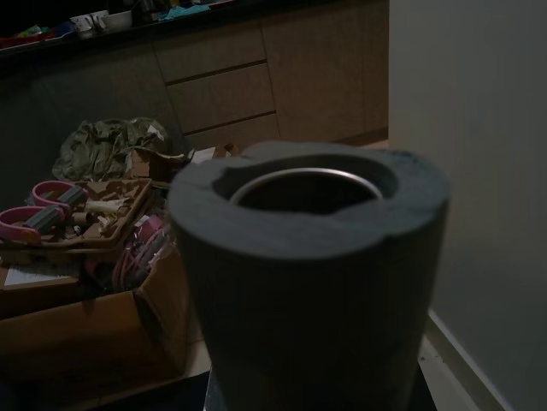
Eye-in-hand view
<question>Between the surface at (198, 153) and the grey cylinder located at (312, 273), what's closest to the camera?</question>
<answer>The grey cylinder located at (312, 273)</answer>
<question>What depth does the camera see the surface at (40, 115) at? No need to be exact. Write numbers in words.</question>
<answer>One hundred twenty-six centimetres</answer>
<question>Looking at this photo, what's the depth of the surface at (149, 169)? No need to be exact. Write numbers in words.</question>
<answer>One hundred fourteen centimetres</answer>
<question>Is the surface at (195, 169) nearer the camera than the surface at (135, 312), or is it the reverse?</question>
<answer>The surface at (195, 169)</answer>
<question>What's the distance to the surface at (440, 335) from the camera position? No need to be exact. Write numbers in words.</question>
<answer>Seventy-eight centimetres</answer>
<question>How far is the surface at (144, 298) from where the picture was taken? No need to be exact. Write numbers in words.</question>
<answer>Seventy-six centimetres</answer>
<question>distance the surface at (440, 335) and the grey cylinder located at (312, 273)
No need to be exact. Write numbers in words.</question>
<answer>Eighty-six centimetres</answer>
